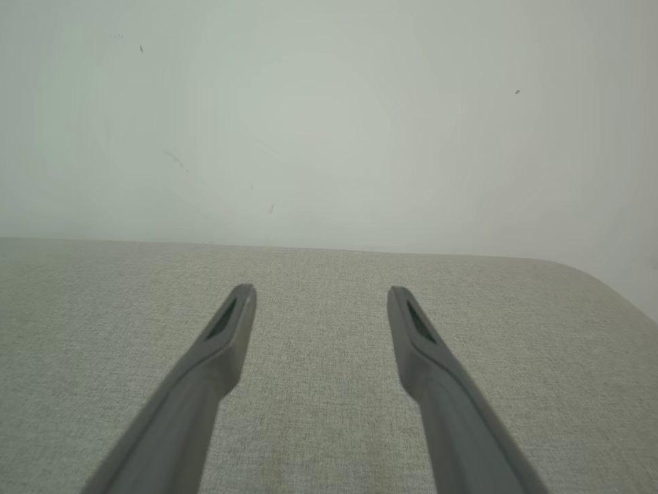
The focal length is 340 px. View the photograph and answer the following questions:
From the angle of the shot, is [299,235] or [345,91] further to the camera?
[299,235]

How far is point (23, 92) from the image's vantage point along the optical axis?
1.676 feet

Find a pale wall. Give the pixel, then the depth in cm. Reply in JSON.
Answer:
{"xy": [327, 117], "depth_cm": 51.3}

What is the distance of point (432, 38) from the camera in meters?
0.459

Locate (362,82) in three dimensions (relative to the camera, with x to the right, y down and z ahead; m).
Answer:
(0.048, -0.238, 0.488)

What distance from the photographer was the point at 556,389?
0.774 ft

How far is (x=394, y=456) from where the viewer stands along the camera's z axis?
0.188 meters

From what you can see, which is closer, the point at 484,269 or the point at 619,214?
the point at 484,269

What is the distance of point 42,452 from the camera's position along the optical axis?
0.177 metres

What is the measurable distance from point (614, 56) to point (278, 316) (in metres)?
0.577

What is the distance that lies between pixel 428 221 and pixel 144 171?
489 mm

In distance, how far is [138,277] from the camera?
0.338 metres

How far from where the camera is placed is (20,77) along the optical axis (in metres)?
0.500

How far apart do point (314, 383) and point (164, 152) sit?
0.481 m

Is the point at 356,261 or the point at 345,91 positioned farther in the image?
the point at 345,91

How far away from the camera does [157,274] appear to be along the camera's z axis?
1.140 ft

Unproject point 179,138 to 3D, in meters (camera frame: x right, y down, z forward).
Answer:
(-0.240, -0.174, 0.535)

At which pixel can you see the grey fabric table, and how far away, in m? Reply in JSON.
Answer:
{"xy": [10, 357], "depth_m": 0.233}

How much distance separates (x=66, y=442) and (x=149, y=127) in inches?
18.83
